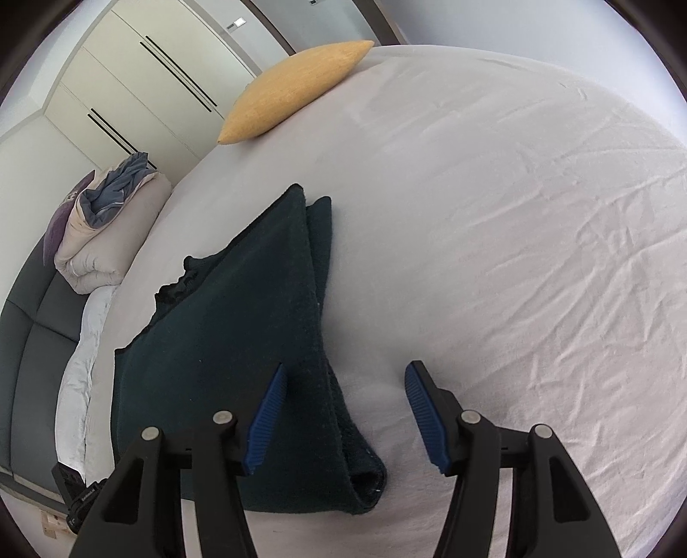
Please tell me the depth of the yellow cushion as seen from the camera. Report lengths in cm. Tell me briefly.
I'd estimate 43.9 centimeters.

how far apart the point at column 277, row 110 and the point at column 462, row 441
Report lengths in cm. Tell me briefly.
I'd say 63.3 centimeters.

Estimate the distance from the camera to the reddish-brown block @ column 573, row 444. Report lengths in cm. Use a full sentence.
I can't tell, because I don't see any reddish-brown block.

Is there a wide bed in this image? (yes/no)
yes

